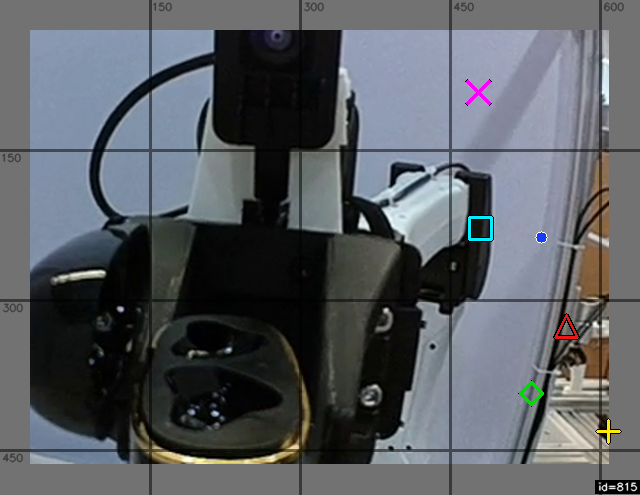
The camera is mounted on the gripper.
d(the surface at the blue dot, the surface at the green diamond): 0.229 m.
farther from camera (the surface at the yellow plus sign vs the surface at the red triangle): The surface at the yellow plus sign.
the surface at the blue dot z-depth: 0.816 m.
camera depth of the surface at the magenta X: 0.781 m.
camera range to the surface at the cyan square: 0.514 m.
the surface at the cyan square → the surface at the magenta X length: 0.338 m.
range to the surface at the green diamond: 0.844 m.
